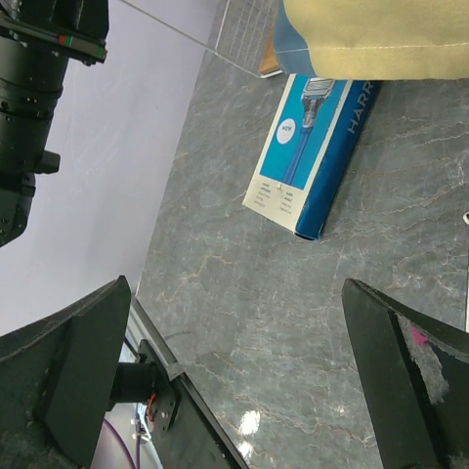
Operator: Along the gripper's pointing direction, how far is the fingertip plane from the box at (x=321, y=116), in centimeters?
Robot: ~25.1 cm.
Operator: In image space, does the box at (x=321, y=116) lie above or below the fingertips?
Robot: Above.
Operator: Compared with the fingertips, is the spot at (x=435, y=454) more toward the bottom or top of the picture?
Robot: Bottom.
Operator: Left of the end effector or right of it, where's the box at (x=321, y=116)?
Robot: Right.
